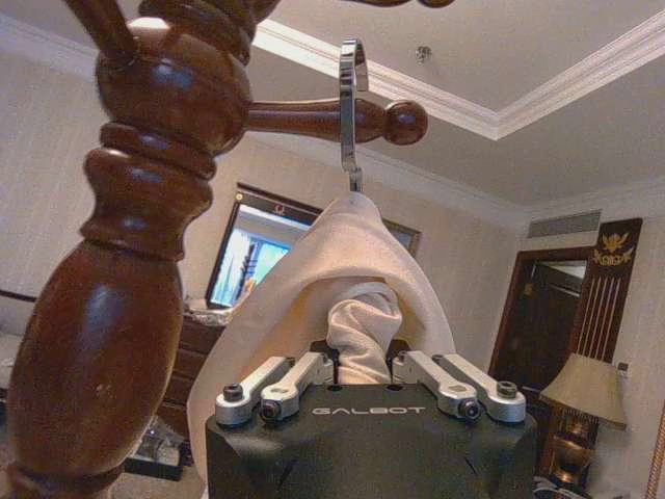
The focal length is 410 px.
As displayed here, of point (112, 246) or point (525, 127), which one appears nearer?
point (112, 246)

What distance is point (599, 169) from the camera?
105.10 inches

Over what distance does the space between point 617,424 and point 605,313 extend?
2.395ft

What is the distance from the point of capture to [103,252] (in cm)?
22.4

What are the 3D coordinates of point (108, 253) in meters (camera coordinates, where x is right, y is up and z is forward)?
(-0.125, 0.001, 0.225)

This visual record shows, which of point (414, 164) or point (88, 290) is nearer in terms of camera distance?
point (88, 290)

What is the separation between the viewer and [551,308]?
3354 millimetres

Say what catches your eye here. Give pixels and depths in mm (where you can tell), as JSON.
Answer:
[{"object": "silver hook", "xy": [348, 96]}, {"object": "coat stand", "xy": [115, 261], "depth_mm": 223}]

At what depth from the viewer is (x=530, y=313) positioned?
11.704ft

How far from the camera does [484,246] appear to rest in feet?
12.220

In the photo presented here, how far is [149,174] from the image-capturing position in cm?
22.1

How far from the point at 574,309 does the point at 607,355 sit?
0.629m

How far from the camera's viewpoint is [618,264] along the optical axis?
8.706 feet

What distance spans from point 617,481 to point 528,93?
7.278ft

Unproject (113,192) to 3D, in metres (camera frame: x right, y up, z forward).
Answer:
(-0.119, 0.033, 0.220)

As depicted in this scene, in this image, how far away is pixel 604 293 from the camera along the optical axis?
2689mm

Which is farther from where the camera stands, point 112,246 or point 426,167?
point 426,167

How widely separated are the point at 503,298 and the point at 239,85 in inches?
152.84
